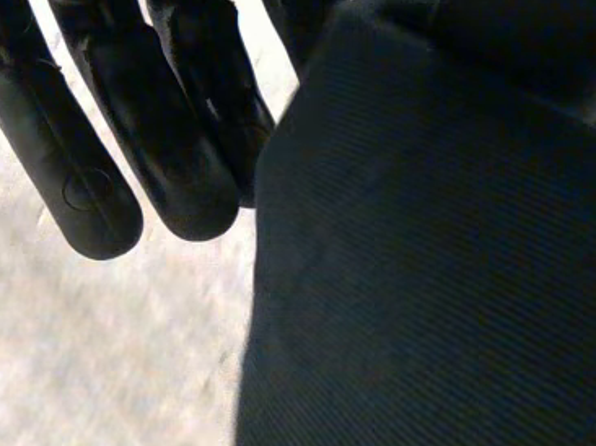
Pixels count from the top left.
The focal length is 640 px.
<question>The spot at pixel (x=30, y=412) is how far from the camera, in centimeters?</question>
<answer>~61.2 centimeters</answer>
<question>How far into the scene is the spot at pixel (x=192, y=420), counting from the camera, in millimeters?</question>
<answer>~689 millimeters</answer>
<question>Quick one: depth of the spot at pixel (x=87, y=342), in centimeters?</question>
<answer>~65.3 centimeters</answer>
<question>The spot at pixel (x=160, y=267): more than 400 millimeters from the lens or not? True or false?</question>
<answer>true</answer>
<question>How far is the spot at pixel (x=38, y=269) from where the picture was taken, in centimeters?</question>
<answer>~64.6 centimeters</answer>
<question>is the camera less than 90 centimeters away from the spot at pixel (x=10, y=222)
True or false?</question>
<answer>true</answer>
